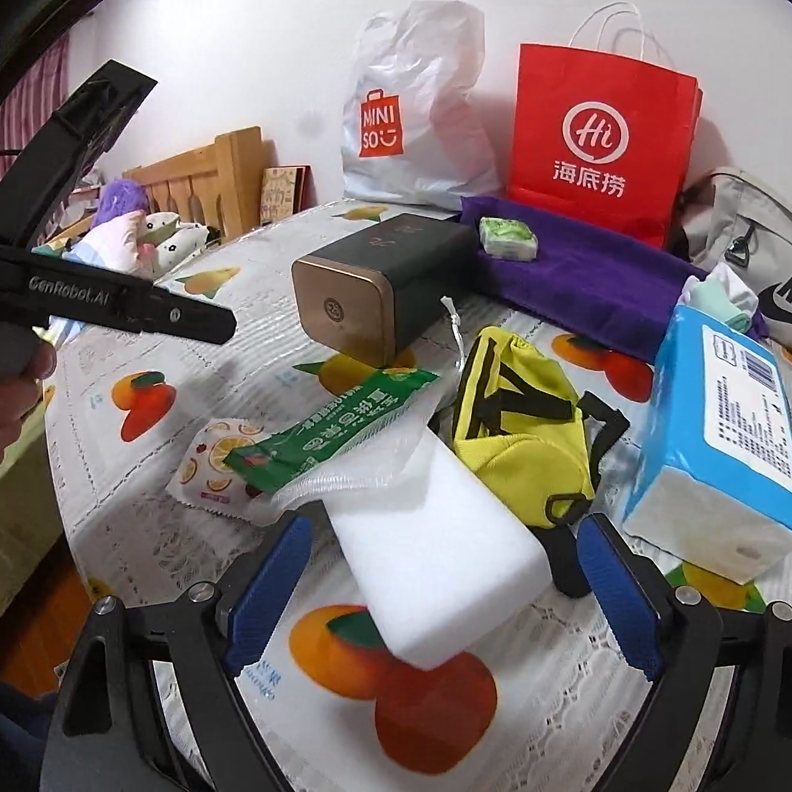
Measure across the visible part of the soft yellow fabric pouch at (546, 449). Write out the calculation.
True size ~ 8.3 cm
Edge pixels: (466, 369), (593, 496)
Size in pixels = sqrt((593 - 466)**2 + (496 - 369)**2) = 180 px
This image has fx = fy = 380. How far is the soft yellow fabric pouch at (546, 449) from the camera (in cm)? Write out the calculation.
Depth = focal length * true size / size in pixels = 380 * 8.3 / 180 = 17.5 cm
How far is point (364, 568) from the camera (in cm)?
10.0
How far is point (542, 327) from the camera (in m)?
0.279
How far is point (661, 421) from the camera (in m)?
0.155
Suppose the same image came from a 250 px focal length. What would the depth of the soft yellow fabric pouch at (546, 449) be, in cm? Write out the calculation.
Depth = focal length * true size / size in pixels = 250 * 8.3 / 180 = 11.5 cm
